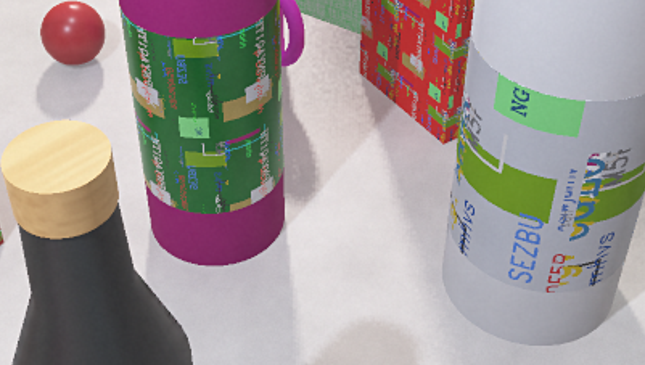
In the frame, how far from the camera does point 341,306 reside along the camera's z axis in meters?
0.542

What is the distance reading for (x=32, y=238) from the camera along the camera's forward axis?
0.284 metres

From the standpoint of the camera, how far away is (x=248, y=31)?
466 millimetres

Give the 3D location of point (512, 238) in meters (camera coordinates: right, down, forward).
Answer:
(0.086, 0.025, 0.481)

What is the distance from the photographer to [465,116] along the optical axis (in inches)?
18.63

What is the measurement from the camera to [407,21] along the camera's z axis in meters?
0.612

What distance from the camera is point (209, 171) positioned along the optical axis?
1.683 ft

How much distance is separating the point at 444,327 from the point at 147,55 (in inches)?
7.95

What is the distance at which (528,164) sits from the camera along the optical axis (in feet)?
1.474

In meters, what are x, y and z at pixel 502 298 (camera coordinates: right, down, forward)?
(0.086, 0.055, 0.509)

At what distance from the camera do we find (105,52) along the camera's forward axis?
70.1cm
